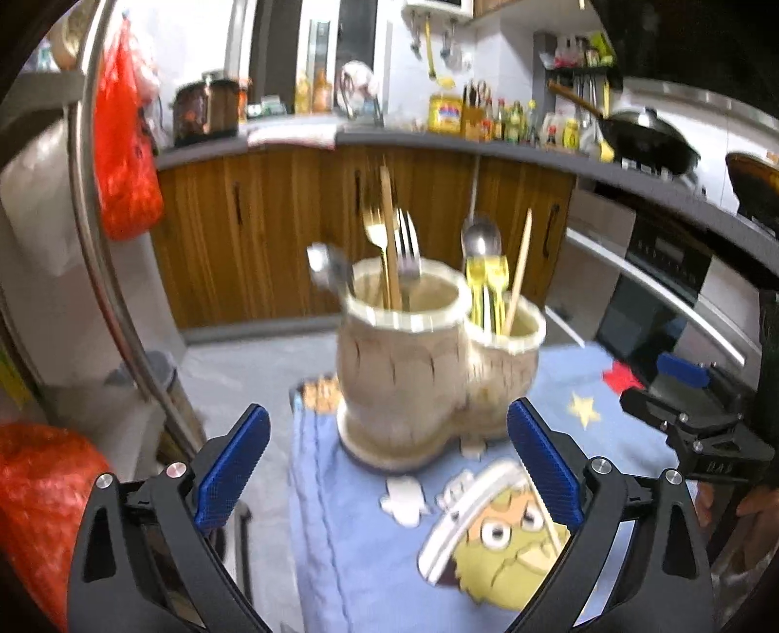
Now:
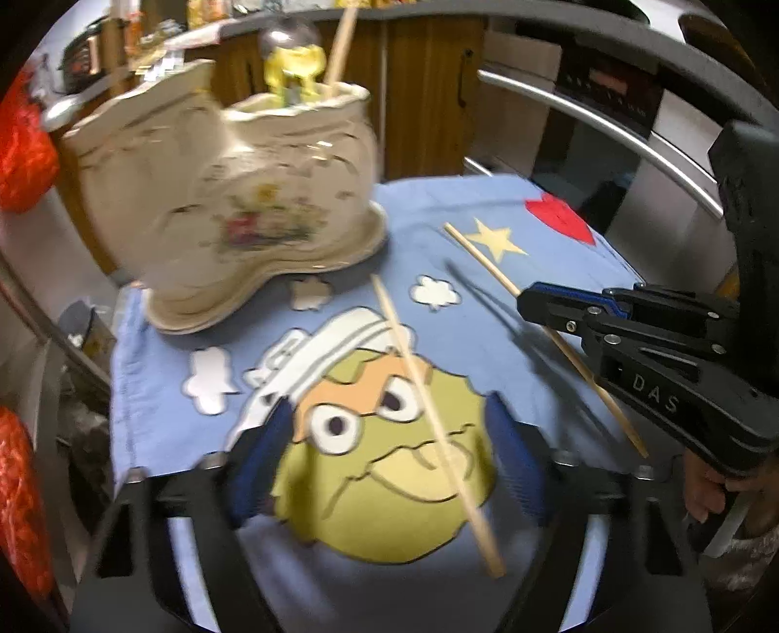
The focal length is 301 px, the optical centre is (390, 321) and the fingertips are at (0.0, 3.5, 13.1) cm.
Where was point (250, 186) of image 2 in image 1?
[478, 387]
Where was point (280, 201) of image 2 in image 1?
[490, 398]
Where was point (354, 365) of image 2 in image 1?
[506, 497]
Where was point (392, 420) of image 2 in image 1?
[528, 530]
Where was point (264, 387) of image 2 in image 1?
[450, 508]
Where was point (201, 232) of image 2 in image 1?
[442, 412]
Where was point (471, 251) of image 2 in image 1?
[572, 421]
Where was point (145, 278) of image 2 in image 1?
[370, 422]
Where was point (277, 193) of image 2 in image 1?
[490, 392]
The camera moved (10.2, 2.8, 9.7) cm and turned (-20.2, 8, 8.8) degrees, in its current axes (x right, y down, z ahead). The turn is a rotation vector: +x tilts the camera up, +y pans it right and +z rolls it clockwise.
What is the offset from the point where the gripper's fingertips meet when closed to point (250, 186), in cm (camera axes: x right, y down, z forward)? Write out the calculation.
In image 1: (478, 387)
Lens distortion: too large to triangulate
Depth ~ 12.3 cm
Right of the camera ~ -6.7 cm
Down from the camera ~ -6.5 cm
From the fingertips = (right, down, depth) - fingertips = (-6.7, -6.5, 12.3) - (0.0, 3.5, 13.1) = (-6.7, -10.0, -0.8) cm
Between the fingers? no
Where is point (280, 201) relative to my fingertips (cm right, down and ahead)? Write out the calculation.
In image 1: (490, 398)
Lens distortion: too large to triangulate
Depth ~ 13.5 cm
Right of the camera ~ -5.5 cm
Down from the camera ~ -6.0 cm
From the fingertips = (right, down, depth) - fingertips = (-5.5, -6.0, 13.5) - (0.0, 3.5, 13.1) = (-5.5, -9.5, 0.4) cm
Between the fingers? no
